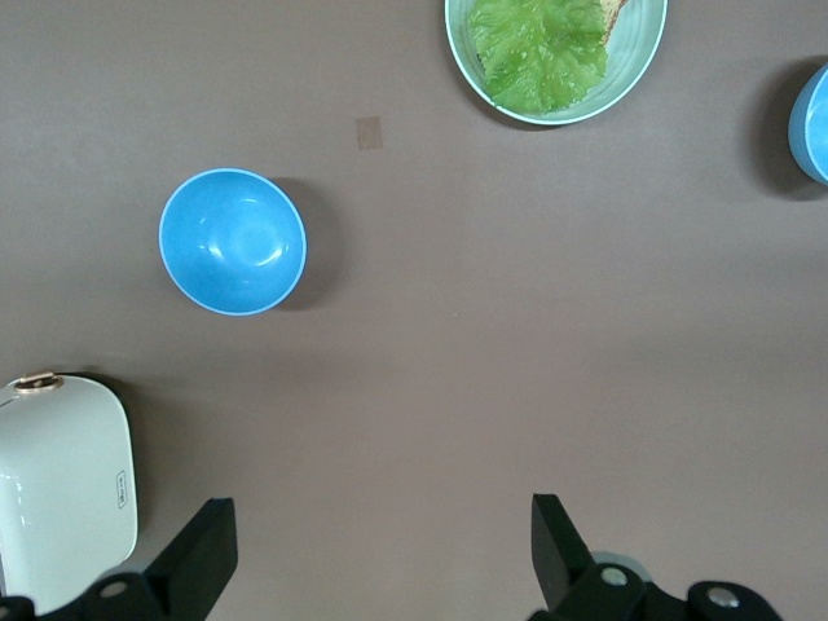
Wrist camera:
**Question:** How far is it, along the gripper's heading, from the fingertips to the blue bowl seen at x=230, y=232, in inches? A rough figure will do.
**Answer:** The blue bowl seen at x=230, y=232: 14 inches.

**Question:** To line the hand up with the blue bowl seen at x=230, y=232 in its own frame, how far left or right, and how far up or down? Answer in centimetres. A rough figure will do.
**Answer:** It's 18 centimetres left and 12 centimetres up.

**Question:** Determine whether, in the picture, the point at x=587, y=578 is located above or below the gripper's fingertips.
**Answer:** The point at x=587, y=578 appears below the gripper's fingertips in the picture.

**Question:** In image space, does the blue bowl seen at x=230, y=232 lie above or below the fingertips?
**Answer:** In the 2D image, the blue bowl seen at x=230, y=232 is above the fingertips.

